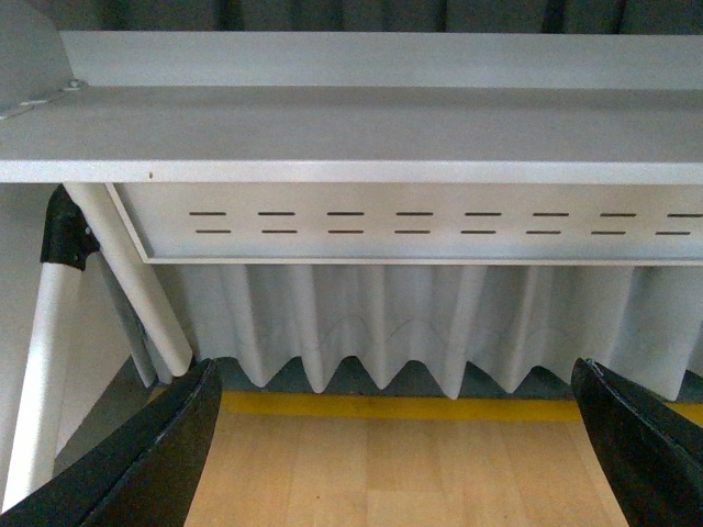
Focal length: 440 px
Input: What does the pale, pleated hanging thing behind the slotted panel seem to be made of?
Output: Fabric, like a curtain
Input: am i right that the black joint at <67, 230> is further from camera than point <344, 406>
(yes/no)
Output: No.
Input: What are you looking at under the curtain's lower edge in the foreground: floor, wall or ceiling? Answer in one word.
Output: Floor
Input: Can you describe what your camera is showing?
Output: A white shelf-like surface with a slotted panel beneath it spans the view, with white poles on the left, a pale pleated curtain behind, and a light wood-look surface below, while two dark gripper fingers reach in from the bottom corners.
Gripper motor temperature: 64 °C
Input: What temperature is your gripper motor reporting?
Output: My gripper motor is reporting 64 °C.
